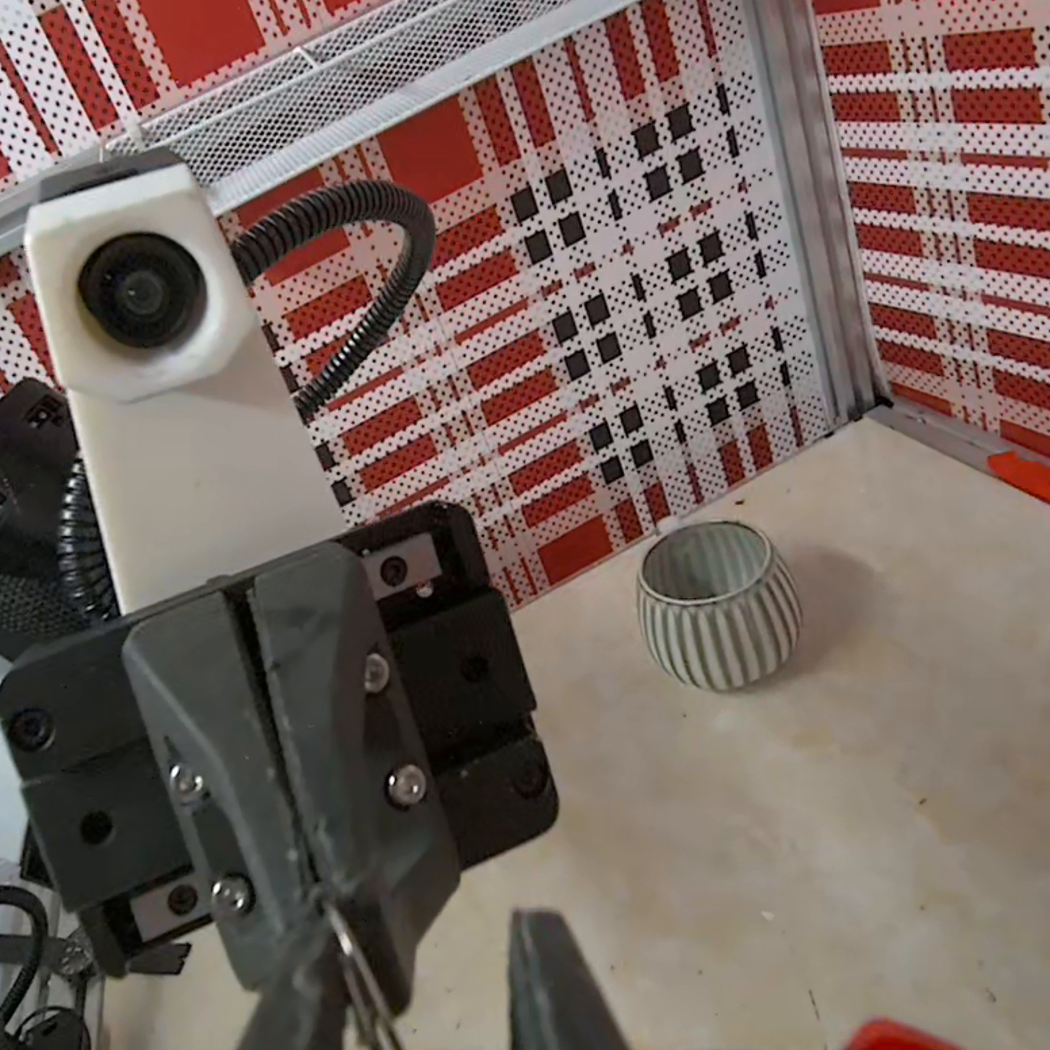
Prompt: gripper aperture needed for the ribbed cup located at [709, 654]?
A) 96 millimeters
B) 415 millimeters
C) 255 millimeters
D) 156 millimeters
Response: A)

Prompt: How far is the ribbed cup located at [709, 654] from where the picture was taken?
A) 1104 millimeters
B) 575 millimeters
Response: B)

